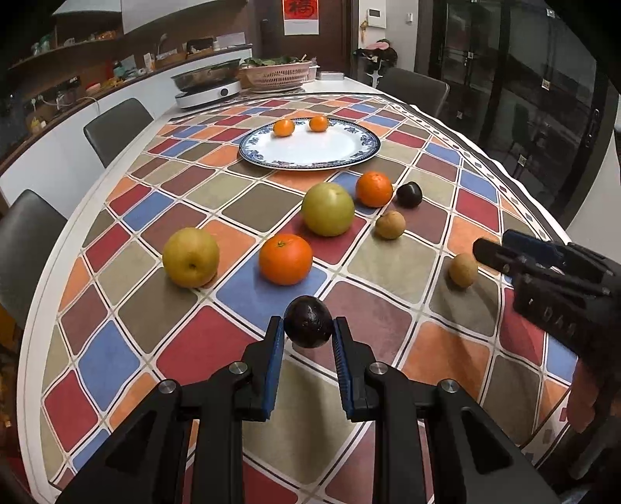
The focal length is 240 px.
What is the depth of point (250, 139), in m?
0.346
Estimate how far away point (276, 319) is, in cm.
11.1
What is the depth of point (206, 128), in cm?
45.0
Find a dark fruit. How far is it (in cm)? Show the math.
Position in the image: (309, 322)
Endpoints: (290, 302), (325, 343)
Size in pixels = sqrt((325 - 290)^2 + (343 - 302)^2) = 54 px
True size: about 2.7 cm
Depth = focal length * true size / size in pixels = 240 * 2.7 / 54 = 12.0 cm
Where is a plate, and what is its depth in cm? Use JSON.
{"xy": [311, 157], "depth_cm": 30.9}
